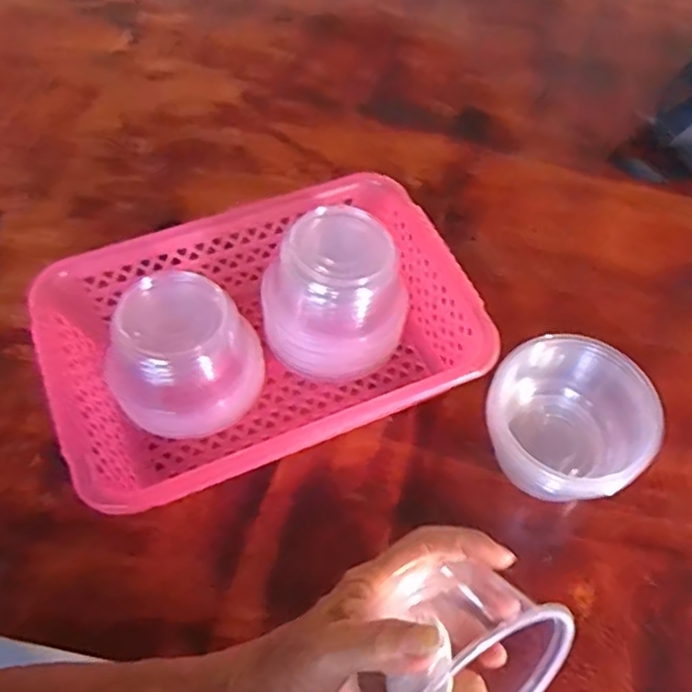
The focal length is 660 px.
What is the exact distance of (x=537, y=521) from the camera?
0.498m

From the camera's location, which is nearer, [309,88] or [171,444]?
[171,444]

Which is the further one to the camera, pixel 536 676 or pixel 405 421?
pixel 405 421

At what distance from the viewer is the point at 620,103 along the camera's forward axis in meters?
0.751

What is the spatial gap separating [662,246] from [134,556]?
538mm

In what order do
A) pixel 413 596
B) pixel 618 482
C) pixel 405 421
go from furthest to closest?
pixel 405 421 → pixel 618 482 → pixel 413 596

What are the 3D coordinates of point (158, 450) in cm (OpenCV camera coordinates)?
(-14.5, 8.1, 51.9)

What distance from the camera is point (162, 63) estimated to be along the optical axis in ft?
2.648

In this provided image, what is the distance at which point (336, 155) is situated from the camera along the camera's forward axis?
713 mm

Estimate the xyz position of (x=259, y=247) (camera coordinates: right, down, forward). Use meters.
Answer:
(-0.073, -0.083, 0.579)

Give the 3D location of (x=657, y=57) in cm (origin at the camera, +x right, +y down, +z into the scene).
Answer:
(38.9, -36.0, 83.0)

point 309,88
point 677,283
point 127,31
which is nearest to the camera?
point 677,283

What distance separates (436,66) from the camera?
73.3 centimetres

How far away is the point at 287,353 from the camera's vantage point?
21.96 inches

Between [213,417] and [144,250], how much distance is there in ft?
0.478

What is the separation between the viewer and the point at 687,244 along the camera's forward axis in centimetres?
63.2

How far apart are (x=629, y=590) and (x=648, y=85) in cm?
62.1

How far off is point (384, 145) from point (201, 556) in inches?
18.15

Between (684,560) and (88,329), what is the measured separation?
496 mm

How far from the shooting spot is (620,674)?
42.3 centimetres

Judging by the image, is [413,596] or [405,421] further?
[405,421]

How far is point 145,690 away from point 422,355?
1.073 feet

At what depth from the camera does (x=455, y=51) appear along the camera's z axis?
739mm
